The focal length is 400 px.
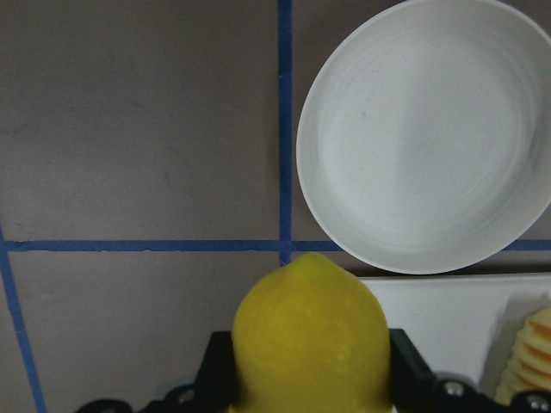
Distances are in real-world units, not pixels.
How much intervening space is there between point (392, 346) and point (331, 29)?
0.220 m

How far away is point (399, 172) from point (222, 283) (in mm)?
172

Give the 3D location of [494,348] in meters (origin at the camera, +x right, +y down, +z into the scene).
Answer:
(0.198, 0.130, 0.364)

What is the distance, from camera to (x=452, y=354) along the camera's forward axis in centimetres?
36.6

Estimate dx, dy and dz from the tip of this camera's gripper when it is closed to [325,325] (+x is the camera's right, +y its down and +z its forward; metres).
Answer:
(0.004, -0.020, -0.033)

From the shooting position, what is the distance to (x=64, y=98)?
29.1 centimetres

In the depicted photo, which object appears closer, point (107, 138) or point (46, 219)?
point (107, 138)

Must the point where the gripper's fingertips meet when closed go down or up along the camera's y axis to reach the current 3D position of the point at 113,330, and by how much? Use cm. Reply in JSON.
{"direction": "down", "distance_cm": 5.4}

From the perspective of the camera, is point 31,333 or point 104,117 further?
point 31,333

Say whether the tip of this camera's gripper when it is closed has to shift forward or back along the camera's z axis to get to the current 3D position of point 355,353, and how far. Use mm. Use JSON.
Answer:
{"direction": "back", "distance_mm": 33}

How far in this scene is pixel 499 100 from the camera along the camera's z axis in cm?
29.1

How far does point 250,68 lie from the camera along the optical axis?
0.938 feet

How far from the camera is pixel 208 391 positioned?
0.115 meters

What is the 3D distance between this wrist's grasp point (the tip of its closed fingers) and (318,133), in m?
0.174

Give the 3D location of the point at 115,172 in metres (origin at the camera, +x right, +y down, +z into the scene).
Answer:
(-0.125, -0.026, 0.310)

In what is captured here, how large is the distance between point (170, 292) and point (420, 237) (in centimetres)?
21.5

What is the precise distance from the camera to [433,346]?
1.193 ft

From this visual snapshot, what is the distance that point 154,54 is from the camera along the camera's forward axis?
282mm

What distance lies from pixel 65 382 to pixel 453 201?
38.6cm

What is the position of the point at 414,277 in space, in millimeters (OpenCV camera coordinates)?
(117, 61, 342)

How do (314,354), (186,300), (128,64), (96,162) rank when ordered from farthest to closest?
(186,300), (96,162), (128,64), (314,354)

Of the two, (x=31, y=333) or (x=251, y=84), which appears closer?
(x=251, y=84)

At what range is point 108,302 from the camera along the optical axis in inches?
13.74

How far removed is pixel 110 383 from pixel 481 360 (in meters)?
0.348

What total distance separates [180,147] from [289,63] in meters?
0.102

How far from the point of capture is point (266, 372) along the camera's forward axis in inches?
5.06

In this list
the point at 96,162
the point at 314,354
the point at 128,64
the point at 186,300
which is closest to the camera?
the point at 314,354
